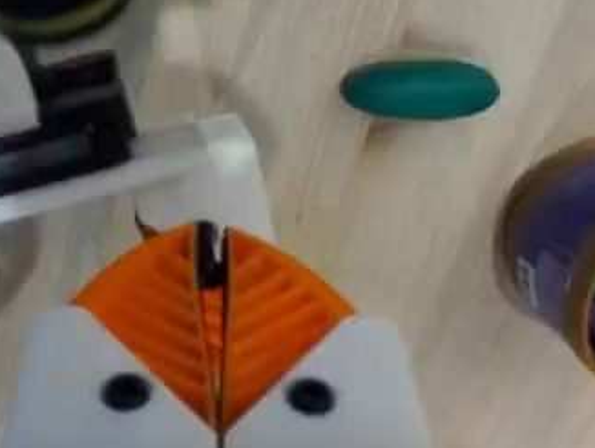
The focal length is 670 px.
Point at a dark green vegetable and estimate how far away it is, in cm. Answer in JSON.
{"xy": [417, 86], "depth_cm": 36.9}
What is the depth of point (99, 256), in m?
0.408
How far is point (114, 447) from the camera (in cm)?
13.3
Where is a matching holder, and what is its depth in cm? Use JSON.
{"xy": [559, 251], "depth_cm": 37.8}
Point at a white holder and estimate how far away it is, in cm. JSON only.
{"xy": [198, 161], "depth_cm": 19.3}
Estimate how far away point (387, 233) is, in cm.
43.3
